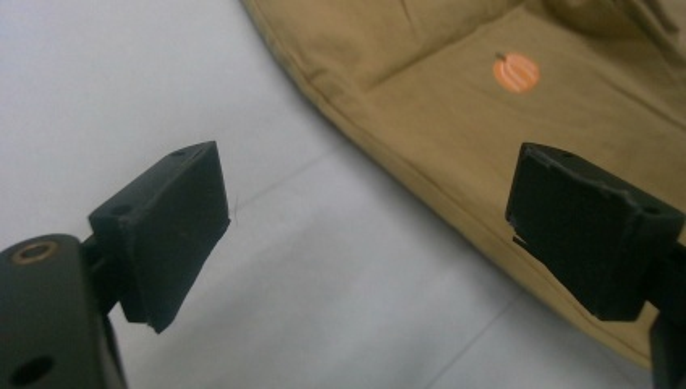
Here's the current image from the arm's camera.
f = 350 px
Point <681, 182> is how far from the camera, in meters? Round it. 0.16 meters.
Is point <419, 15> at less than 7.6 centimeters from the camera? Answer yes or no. No.
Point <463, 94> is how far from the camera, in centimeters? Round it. 17 centimeters.
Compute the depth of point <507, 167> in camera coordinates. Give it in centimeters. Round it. 15 centimeters.
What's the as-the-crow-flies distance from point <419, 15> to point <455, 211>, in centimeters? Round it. 11 centimeters.
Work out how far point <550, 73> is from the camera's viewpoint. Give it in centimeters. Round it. 18 centimeters.
